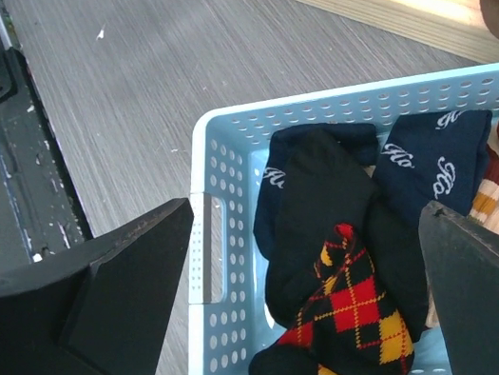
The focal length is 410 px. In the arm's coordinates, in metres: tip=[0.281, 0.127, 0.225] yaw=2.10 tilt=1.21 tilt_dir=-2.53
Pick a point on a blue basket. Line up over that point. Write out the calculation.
Blue basket: at (232, 328)
Spot straight below the gripper: (346, 253)
Gap right in the picture ~ -0.091 m
Gap up in the picture ~ -0.052 m
Picture right, in the arm's axes = (cos(yaw), sin(yaw)) = (cos(2.10), sin(2.10)) = (-0.505, 0.863)
Picture up, in the arm's axes = (-sin(yaw), cos(yaw)) = (-0.863, -0.505)
Move = gap right * picture right + gap up * picture up = -0.091 * (-0.505, 0.863) + (-0.052) * (-0.863, -0.505) = (0.091, -0.052) m
Target = tip + move = (0.281, 0.127) + (0.091, -0.052) = (0.372, 0.075) m
Length of the move = sqrt(0.091**2 + (-0.052)**2) = 0.105 m
Lined up to begin with (within 0.02 m)? 0.105 >= 0.02, so no
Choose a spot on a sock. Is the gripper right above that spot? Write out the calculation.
Sock: at (433, 157)
Spot straight below the gripper: (346, 253)
Gap right in the picture ~ 0.067 m
Gap up in the picture ~ 0.071 m
Picture right, in the arm's axes = (cos(yaw), sin(yaw)) = (cos(2.10), sin(2.10)) = (-0.505, 0.863)
Picture up, in the arm's axes = (-sin(yaw), cos(yaw)) = (-0.863, -0.505)
Move = gap right * picture right + gap up * picture up = 0.067 * (-0.505, 0.863) + 0.071 * (-0.863, -0.505) = (-0.095, 0.022) m
Target = tip + move = (0.281, 0.127) + (-0.095, 0.022) = (0.186, 0.149) m
Length of the move = sqrt((-0.095)**2 + 0.022**2) = 0.098 m
Lined up (within 0.02 m)? 0.098 >= 0.02, so no
